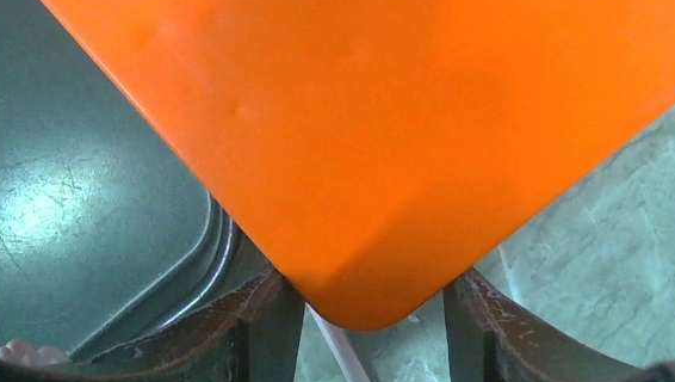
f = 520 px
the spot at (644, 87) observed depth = 4.7 inches
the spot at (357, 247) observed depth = 4.8 inches
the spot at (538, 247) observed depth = 6.9 inches
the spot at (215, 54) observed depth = 4.8 inches
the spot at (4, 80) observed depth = 7.3 inches
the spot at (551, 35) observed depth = 4.7 inches
